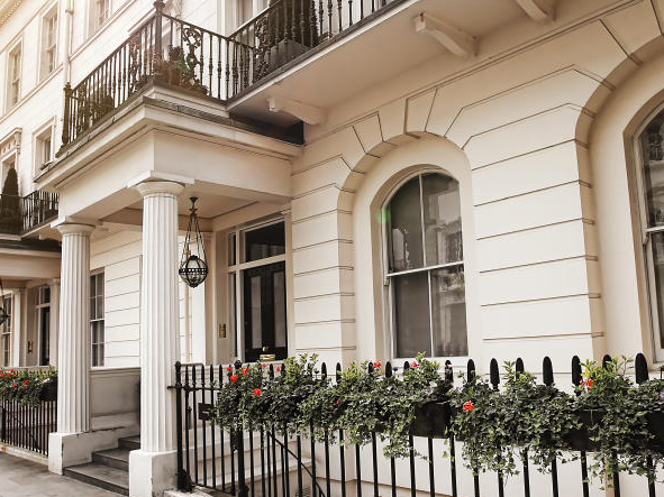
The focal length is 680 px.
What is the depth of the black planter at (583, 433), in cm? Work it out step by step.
Edge pixels: (586, 410), (586, 451)
True size ≈ 22.1 cm
Size in pixels = 451 − 410 = 41 px
Distance from the camera = focal length × true size / size in pixels = 680 × 22.1 / 41 = 366.5 cm
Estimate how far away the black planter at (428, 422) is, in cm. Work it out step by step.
Edge pixels: (411, 424), (449, 424)
True size ≈ 25.2 cm
Size in pixels = 449 − 411 = 38 px
Distance from the camera = focal length × true size / size in pixels = 680 × 25.2 / 38 = 450.9 cm
